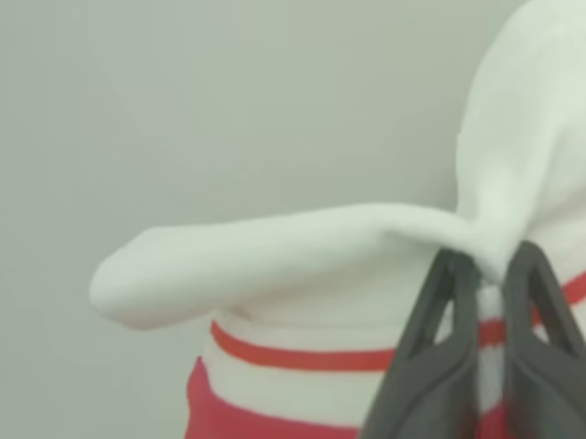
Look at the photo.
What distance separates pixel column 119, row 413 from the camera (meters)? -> about 0.634 meters
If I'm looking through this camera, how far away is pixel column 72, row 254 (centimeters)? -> about 53.4 centimeters
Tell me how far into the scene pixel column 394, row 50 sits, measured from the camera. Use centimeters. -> about 56.9 centimeters
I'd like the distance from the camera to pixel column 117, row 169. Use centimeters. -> about 51.6 centimeters
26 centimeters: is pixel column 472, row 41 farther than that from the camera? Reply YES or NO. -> YES
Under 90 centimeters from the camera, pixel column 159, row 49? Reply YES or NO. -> YES
